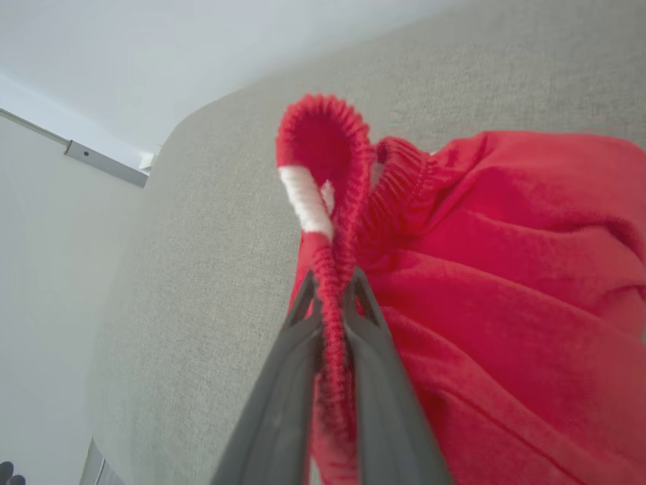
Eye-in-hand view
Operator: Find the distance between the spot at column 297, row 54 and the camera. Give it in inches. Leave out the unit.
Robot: 21.4
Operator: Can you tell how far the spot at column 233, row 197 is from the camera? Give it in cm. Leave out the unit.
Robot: 37.0
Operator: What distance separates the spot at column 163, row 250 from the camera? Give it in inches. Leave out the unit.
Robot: 17.9
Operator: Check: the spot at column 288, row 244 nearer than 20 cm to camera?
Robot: no
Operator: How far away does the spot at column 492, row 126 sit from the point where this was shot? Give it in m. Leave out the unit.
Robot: 0.191
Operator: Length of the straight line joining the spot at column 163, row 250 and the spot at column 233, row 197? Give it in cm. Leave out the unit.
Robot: 15.5
